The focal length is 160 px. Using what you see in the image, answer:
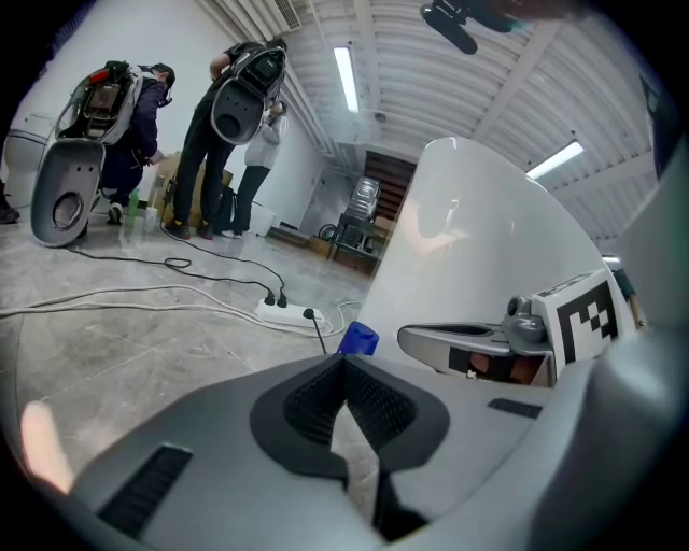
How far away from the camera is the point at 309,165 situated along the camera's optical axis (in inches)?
147.16

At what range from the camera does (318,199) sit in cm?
500.4

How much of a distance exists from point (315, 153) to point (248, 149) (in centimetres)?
312.3

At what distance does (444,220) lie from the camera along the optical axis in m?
0.249

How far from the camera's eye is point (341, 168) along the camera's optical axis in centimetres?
451.9

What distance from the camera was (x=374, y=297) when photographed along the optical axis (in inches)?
12.99

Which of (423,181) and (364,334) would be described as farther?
(423,181)

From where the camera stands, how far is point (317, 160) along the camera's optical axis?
3.934m

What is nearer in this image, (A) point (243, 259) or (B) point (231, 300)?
(B) point (231, 300)

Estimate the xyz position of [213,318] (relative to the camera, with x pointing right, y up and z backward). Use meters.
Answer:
(-0.332, -0.111, -0.348)

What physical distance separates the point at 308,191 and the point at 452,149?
4.744 m

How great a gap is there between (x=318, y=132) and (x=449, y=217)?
160.77 inches

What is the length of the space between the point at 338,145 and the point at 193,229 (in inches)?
145.50

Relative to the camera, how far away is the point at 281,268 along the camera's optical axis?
1102 mm

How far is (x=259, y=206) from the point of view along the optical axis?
8.256 feet

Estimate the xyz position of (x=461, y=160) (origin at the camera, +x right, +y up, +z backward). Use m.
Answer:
(0.219, 0.212, -0.225)
